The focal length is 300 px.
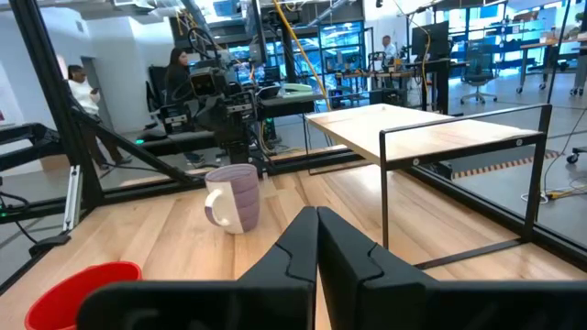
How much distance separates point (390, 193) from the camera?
0.583 m

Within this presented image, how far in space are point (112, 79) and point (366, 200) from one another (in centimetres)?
453.1

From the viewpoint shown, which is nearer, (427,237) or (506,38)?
(427,237)

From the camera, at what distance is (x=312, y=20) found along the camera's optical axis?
4.044m

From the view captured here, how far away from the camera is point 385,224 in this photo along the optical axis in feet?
1.122

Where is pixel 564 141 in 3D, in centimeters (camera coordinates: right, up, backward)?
(258.3, 23.7, -278.6)

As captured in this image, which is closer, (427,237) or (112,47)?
(427,237)

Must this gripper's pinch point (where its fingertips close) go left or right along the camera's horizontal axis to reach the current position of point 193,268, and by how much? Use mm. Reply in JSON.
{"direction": "left", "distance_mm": 153}

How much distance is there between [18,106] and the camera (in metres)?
3.643

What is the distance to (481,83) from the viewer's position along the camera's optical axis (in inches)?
153.69

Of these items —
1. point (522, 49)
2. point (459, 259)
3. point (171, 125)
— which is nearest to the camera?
point (459, 259)

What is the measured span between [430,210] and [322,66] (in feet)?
12.733

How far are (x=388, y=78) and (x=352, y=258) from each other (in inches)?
167.81

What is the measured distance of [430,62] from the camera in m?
3.606

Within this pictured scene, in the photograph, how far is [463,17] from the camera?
3.812 meters

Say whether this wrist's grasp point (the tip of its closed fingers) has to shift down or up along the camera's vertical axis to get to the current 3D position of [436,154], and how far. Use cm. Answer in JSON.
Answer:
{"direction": "up", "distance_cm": 3.2}

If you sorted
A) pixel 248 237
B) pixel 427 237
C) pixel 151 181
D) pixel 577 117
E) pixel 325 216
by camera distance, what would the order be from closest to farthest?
pixel 325 216
pixel 427 237
pixel 248 237
pixel 151 181
pixel 577 117

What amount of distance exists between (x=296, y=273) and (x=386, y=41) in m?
4.396

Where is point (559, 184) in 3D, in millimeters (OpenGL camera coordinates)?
(1923, -129, -2117)

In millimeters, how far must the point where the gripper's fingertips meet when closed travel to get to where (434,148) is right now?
279

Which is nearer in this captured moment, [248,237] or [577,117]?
[248,237]

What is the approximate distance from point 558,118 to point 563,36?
104.3cm

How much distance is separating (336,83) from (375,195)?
3.783 m

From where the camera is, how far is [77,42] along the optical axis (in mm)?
3876

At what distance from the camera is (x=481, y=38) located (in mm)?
3864

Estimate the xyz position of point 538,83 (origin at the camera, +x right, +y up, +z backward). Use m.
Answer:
(3.284, 1.097, -3.908)

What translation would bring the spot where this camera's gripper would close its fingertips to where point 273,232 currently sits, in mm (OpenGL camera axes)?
(-39, -91, -391)
